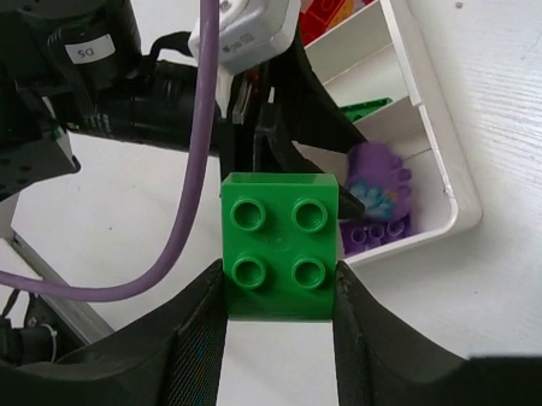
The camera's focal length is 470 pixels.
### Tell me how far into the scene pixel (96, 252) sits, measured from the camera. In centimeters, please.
About 71.0 centimeters

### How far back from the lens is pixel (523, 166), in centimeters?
About 34.6 centimeters

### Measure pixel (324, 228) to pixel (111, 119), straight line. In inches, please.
About 8.5 inches

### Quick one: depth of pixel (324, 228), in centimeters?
About 12.5 centimeters

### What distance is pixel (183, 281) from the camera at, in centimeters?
About 57.7 centimeters

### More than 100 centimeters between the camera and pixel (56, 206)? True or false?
False

